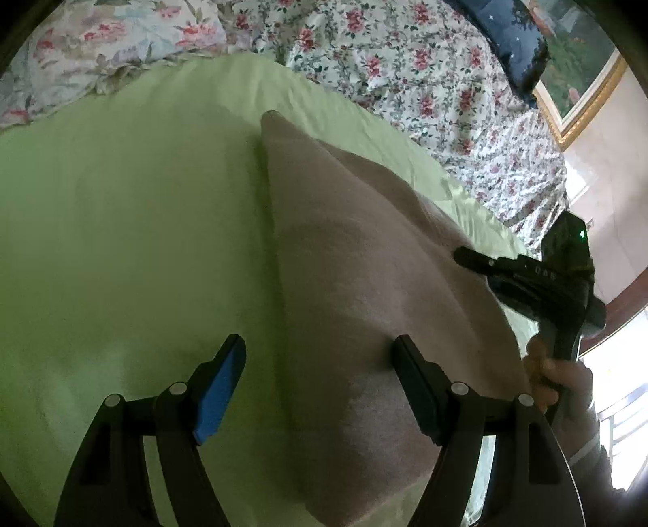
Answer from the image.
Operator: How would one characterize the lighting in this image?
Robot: Soft indoor light, brighter at the lower right.
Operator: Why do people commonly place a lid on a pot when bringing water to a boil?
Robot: The lid traps heat, so the water boils sooner.
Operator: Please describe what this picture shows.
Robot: A black gripper is positioned over a bed with a light green covering, on which a folded brownish-pink cloth lies near floral fabrics, while a hand at the right holds another black device.
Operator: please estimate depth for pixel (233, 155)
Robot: Roughly 22.8 centimeters
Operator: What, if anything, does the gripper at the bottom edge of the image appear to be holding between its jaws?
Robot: Nothing; its jaws are open.
